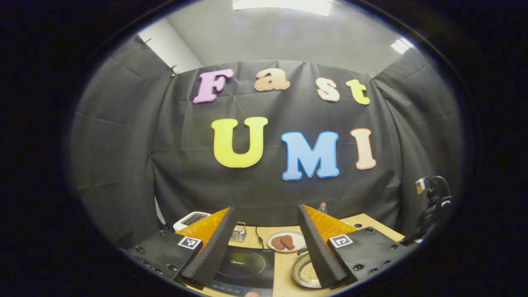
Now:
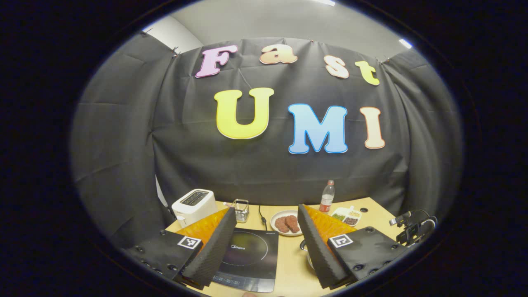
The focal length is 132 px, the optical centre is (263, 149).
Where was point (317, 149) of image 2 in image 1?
[309, 175]
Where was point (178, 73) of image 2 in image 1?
[177, 95]
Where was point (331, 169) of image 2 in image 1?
[324, 192]
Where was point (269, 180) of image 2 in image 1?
[265, 204]
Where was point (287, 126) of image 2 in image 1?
[280, 154]
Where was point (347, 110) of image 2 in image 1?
[338, 134]
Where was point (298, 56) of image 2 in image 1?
[291, 81]
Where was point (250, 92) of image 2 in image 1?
[245, 122]
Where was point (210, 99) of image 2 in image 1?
[207, 126]
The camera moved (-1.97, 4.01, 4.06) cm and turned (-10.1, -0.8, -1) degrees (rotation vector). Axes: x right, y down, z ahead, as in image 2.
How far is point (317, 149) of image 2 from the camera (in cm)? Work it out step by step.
Match in image 1: (309, 175)
Lens distortion: too large to triangulate
Estimated depth ≈ 67.0 cm
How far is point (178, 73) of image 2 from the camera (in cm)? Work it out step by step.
Match in image 1: (177, 95)
Lens distortion: too large to triangulate
Estimated depth ≈ 64.8 cm
